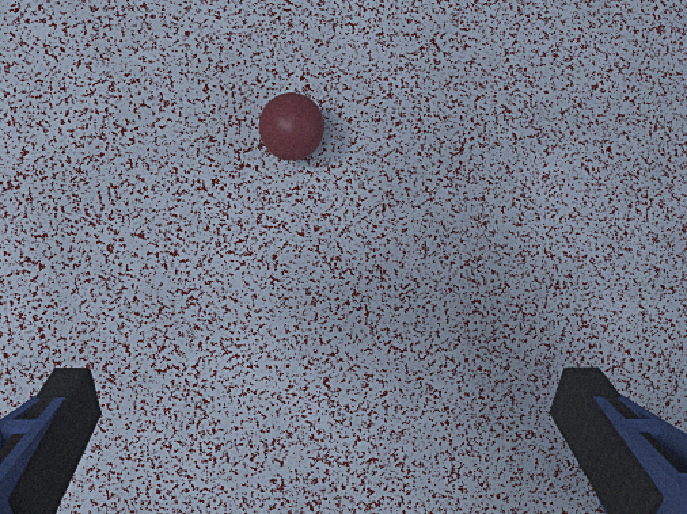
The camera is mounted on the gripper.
(1) Operator question: is the ball at 291,126 on the right of the gripper?
Solution: Nope.
(2) does the gripper need to shift right to line up with point 664,114
Solution: Yep.
(3) how far forward along the gripper's pointing direction is the ball at 291,126 relative to the finger tips
Reply in plain English.
Solution: Estimated 0.228 meters.
(4) Going 0.6 meters along the direction the fingers point: short of point 664,114 still?
Solution: Nope.
